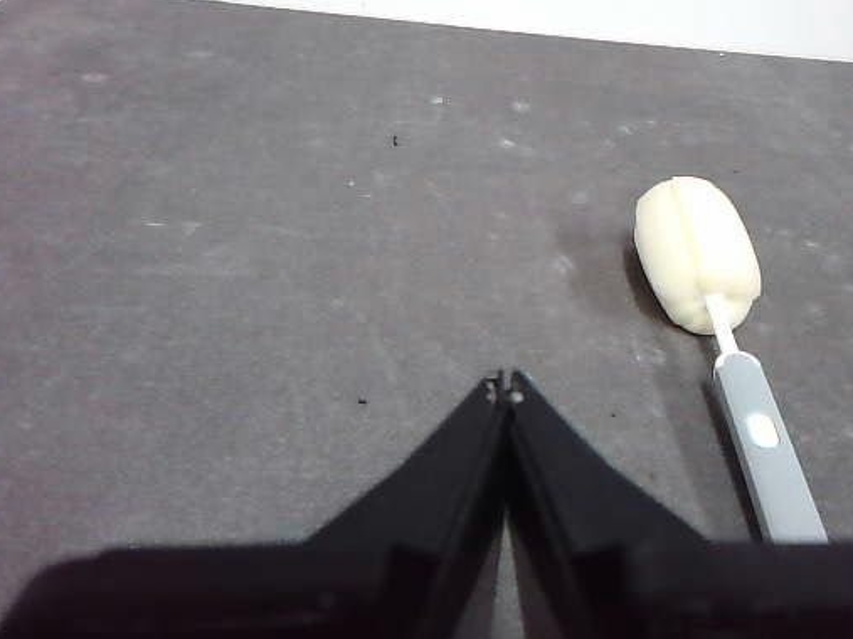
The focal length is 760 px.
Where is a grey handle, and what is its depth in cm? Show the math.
Position in the image: (784, 506)
Edges: (739, 461), (789, 442)
Size in pixels = √((789 − 739)² + (461 − 442)²) = 53 px
Real size ≈ 1.9 cm
Distance = focal length × real size ÷ size in pixels = 760 × 1.9 ÷ 53 = 27.2 cm
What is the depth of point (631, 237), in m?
0.428
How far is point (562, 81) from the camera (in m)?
0.633
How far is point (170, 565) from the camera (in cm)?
5.6
